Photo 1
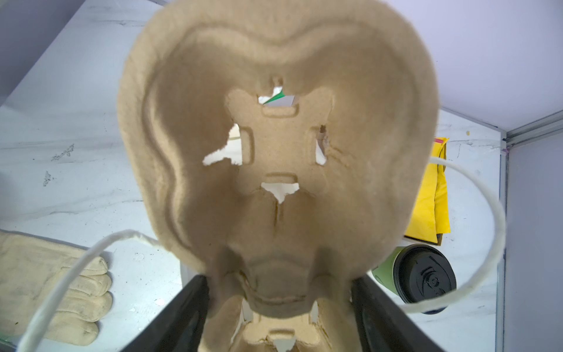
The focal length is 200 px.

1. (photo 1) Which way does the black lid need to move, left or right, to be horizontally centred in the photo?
Left
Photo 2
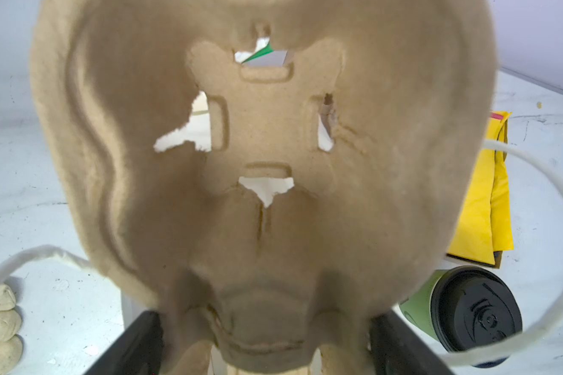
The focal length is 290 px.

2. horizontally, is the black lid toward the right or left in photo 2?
Right
